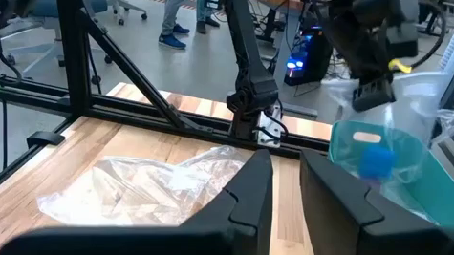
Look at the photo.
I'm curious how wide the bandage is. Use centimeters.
The width across the bandage works out to 6.5 cm.
